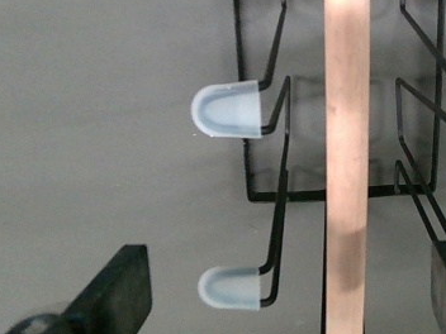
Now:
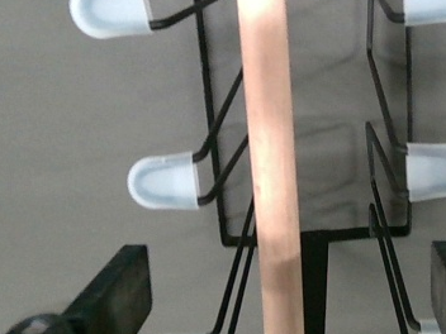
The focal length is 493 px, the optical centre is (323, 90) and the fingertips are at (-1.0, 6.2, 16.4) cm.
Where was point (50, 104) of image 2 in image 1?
[78, 55]
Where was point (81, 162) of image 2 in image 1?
[108, 115]
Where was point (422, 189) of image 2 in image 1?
out of view
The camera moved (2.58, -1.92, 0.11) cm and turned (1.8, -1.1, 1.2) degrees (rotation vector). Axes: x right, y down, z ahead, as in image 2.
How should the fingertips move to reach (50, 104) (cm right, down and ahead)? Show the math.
Same point in image 1: (78, 55)
Lens distortion: small
Without the rotation = (78, 55) rotated by (-1.8, 1.1, -1.2) degrees = (90, 76)
Disparity in x = 90 - 50 = 40 px
Pixels from centre = 90 - 323 = -233 px
Depth = (focal length · move right - pixels from centre · move ahead) / disparity = (493 · 2.58 - (-233) · 0.11) / 40 = (1271.94 - (-25.63)) / 40 = 1297.57 / 40 = 32.4 cm
Right of the camera ≈ -18.1 cm
Down from the camera ≈ 0.9 cm
From the fingertips = (right, down, depth) - fingertips = (-18.1, 0.9, 32.4) - (-1.0, 6.2, 16.4) = (-17.1, -5.3, 16.0) cm
Between the fingers? no
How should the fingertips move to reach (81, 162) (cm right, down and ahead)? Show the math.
Same point in image 1: (108, 115)
Lens distortion: small
Without the rotation = (108, 115) rotated by (-1.8, 1.1, -1.2) degrees = (119, 135)
Disparity in x = 119 - 81 = 38 px
Pixels from centre = 119 - 323 = -204 px
Depth = (focal length · move right - pixels from centre · move ahead) / disparity = (493 · 2.58 - (-204) · 0.11) / 38 = (1271.94 - (-22.44)) / 38 = 1294.38 / 38 = 34.1 cm
Right of the camera ≈ -16.9 cm
Down from the camera ≈ 5.0 cm
From the fingertips = (right, down, depth) - fingertips = (-16.9, 5.0, 34.1) - (-1.0, 6.2, 16.4) = (-15.9, -1.2, 17.7) cm
Between the fingers? no
